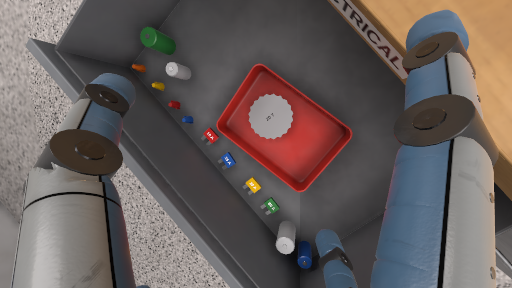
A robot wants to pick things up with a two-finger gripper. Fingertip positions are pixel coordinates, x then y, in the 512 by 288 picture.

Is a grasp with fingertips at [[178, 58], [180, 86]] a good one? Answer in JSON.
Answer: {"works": true}

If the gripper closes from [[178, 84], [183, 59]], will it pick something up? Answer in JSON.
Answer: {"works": true}

